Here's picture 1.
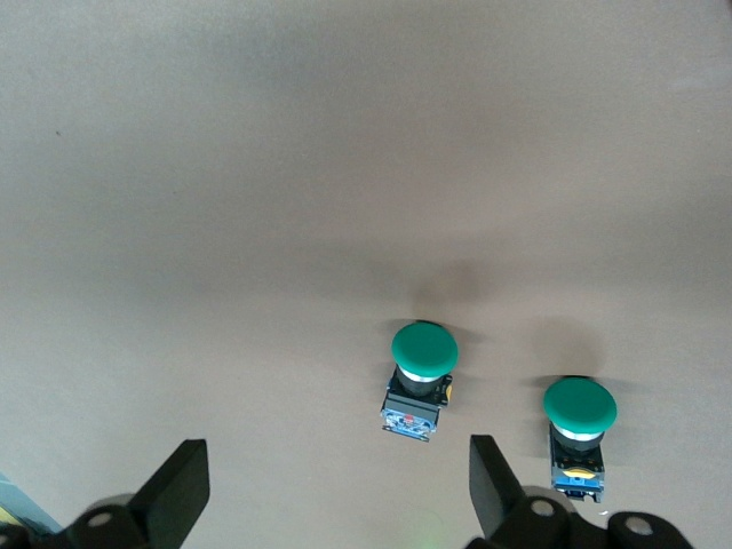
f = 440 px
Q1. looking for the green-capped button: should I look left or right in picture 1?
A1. Right.

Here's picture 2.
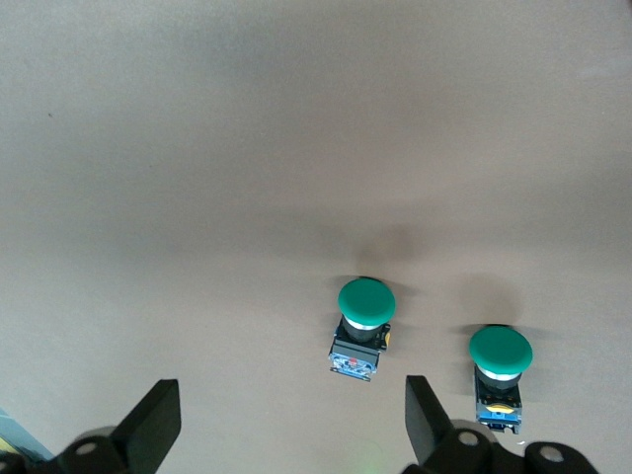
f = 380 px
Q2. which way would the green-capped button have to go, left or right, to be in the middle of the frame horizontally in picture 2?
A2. Left.

